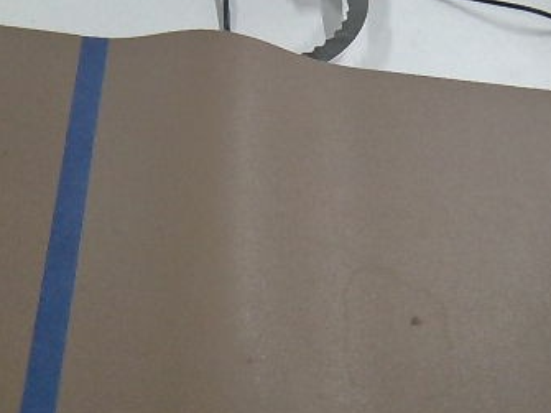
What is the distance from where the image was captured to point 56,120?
286 millimetres

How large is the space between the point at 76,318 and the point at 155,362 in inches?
1.13

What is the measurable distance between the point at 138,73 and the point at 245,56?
4.3cm

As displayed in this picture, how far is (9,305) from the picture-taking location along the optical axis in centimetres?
24.6

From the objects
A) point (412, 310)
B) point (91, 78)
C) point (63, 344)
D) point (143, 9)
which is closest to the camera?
point (63, 344)

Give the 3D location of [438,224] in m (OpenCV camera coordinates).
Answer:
(0.062, 0.007, 0.288)

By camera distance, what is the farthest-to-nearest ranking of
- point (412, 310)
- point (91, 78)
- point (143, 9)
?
1. point (143, 9)
2. point (91, 78)
3. point (412, 310)

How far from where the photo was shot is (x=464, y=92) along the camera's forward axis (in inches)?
12.89

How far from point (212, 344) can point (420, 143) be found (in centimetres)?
12.1

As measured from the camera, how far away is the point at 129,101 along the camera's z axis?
0.295 m

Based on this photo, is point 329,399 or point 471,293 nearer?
point 329,399

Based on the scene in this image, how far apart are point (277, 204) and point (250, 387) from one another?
0.070m

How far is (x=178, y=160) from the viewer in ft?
0.932

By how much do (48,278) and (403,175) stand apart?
0.446 ft

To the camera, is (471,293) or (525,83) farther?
(525,83)

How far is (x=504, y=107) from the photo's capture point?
1.071 ft

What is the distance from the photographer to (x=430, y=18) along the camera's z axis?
509 millimetres

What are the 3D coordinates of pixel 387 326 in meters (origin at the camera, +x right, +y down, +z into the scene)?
(0.039, 0.042, 0.262)

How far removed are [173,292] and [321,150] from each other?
0.272 feet

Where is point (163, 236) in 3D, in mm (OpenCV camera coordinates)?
(-38, 10, 267)

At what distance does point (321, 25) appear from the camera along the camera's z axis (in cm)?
48.7

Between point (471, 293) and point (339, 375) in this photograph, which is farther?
point (471, 293)

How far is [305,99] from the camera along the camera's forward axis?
0.310 m
